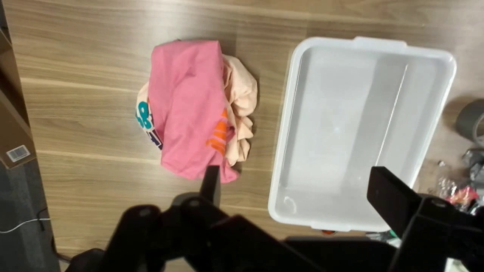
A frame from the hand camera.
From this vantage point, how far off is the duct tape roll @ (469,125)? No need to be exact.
Approximately 0.55 meters.
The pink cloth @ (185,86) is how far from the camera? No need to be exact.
Estimated at 0.49 meters.
